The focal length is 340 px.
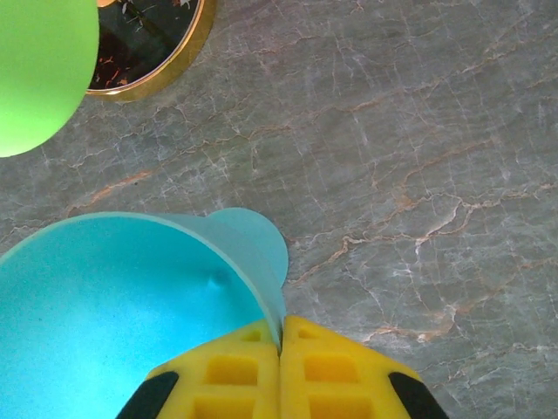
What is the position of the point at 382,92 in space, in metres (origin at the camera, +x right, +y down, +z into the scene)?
(0.067, -0.076, 0.228)

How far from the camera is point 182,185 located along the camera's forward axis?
0.830 ft

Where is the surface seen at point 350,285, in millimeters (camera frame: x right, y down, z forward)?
(47, 54, 237)

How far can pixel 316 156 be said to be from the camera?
237 millimetres

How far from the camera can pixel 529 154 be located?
0.22m

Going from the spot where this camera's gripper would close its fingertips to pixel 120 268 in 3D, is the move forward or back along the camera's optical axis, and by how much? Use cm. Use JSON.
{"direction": "forward", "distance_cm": 2.7}

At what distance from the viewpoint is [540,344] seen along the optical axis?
0.721 ft

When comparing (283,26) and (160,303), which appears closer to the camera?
(160,303)

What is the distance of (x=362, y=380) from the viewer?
2.47 inches

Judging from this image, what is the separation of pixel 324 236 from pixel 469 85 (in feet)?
0.45

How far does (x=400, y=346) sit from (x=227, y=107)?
0.677ft

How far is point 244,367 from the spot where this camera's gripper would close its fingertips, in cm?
2.4

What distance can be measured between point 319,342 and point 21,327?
0.09 metres

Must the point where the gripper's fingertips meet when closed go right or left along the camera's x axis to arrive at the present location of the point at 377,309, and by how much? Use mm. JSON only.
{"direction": "right", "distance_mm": 65}

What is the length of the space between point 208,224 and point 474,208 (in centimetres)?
19.3

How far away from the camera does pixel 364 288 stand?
235mm

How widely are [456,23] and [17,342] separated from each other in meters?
0.28

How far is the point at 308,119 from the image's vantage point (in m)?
0.24

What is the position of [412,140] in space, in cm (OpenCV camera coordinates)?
(8.7, -4.4, 22.6)

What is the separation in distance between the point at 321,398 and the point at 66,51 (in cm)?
11.1

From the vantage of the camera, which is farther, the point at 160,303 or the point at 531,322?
the point at 531,322

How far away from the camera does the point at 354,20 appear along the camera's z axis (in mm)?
229

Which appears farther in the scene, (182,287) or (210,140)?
(210,140)

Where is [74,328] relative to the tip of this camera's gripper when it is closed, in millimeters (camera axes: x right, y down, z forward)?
(-71, 6, 21)

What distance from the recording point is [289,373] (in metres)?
0.06
